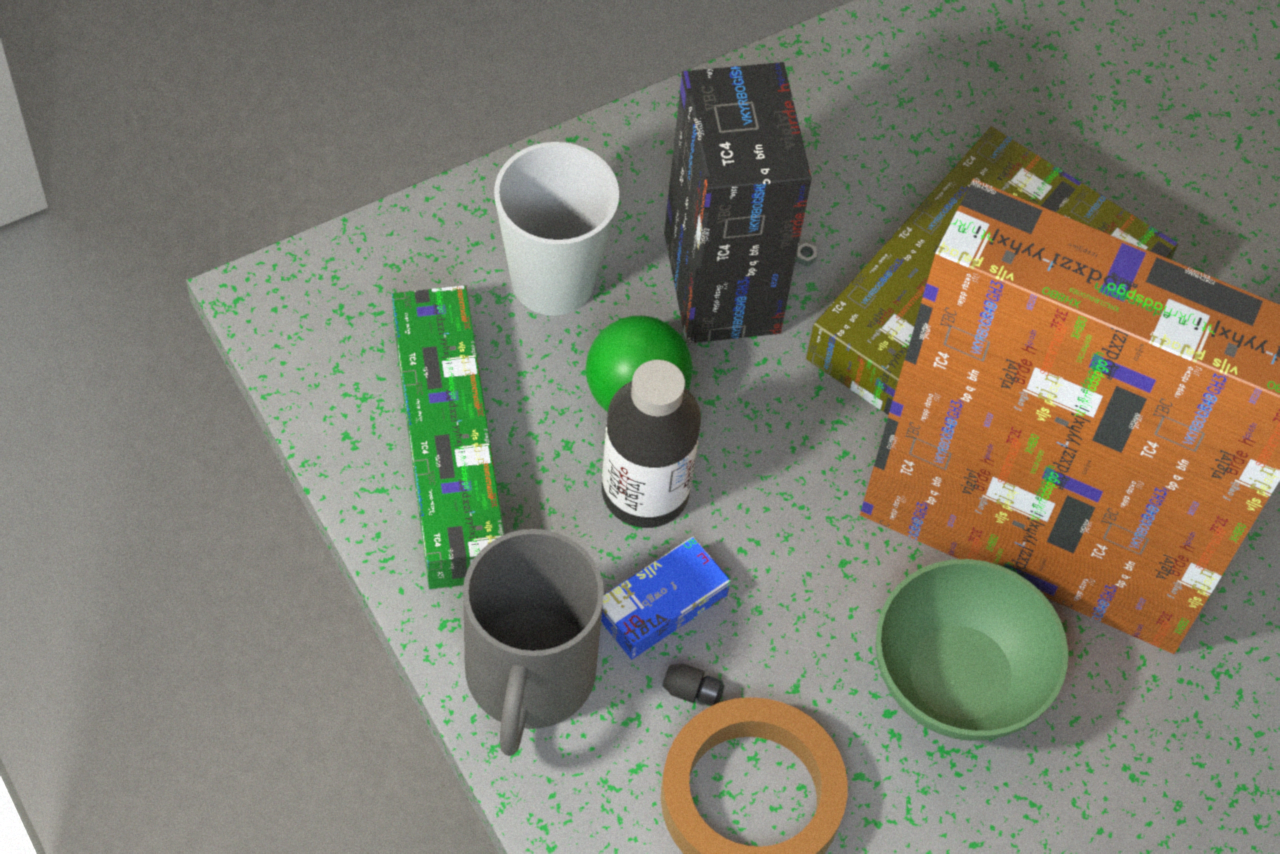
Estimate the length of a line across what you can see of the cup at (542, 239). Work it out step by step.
True size ≈ 11.0 cm
Endpoints: (524, 304), (570, 144)
Size in the image = √((570 - 524)² + (304 - 144)²) = 166 px
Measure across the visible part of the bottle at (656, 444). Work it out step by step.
True size ≈ 5.4 cm
Endpoints: (605, 438), (696, 449)
Size in the image = √((696 - 605)² + (449 - 438)²) = 92 px
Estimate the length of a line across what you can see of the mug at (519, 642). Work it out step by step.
True size ≈ 7.5 cm
Endpoints: (464, 642), (598, 642)
Size in the image = 598 - 464 = 134 px
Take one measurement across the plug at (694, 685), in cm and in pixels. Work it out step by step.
True size ≈ 3.4 cm
Endpoints: (665, 675), (721, 694)
Size in the image = √((721 - 665)² + (694 - 675)²) = 59 px
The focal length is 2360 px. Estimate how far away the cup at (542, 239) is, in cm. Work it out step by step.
Depth = focal length · true size / size in the image = 2360 · 11.0 / 166 = 156.4 cm
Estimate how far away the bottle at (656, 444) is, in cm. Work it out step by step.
Depth = focal length · true size / size in the image = 2360 · 5.4 / 92 = 138.5 cm
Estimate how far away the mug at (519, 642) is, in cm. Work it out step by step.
Depth = focal length · true size / size in the image = 2360 · 7.5 / 134 = 132.1 cm
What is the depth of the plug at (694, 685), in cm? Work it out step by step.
Depth = focal length · true size / size in the image = 2360 · 3.4 / 59 = 136.0 cm
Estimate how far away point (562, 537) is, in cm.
132.9
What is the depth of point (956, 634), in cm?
142.2
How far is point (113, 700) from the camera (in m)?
2.348
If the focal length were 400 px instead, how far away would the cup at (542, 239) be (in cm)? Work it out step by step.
Depth = focal length · true size / size in the image = 400 · 11.0 / 166 = 26.5 cm
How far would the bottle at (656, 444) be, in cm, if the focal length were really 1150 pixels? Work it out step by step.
Depth = focal length · true size / size in the image = 1150 · 5.4 / 92 = 67.5 cm
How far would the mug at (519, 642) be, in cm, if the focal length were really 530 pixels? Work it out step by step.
Depth = focal length · true size / size in the image = 530 · 7.5 / 134 = 29.7 cm
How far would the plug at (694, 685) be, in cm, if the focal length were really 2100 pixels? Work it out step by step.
Depth = focal length · true size / size in the image = 2100 · 3.4 / 59 = 121.0 cm
